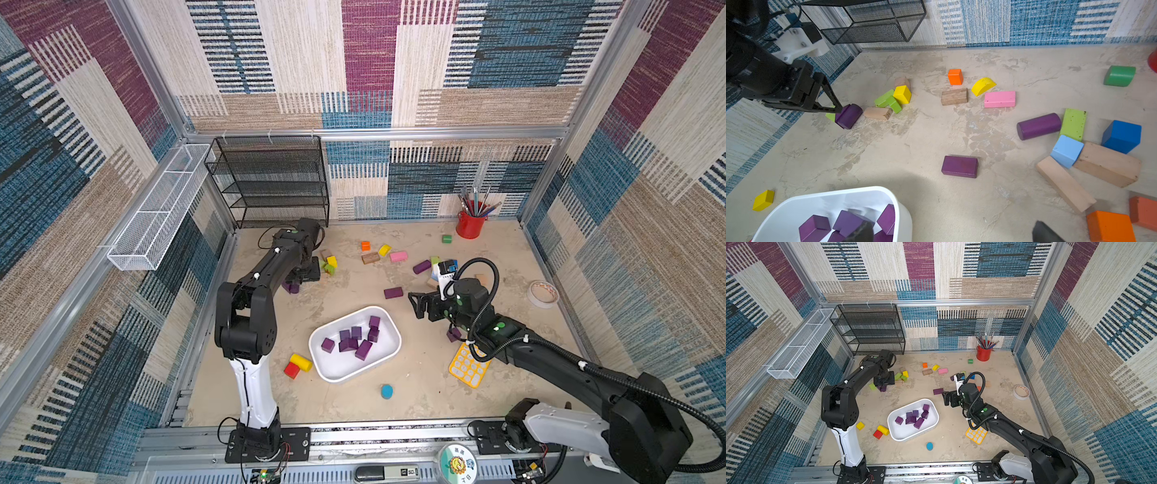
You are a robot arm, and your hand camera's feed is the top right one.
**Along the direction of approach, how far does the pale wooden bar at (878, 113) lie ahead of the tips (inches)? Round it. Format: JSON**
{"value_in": 13}

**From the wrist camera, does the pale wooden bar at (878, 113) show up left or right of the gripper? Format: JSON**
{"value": "left"}

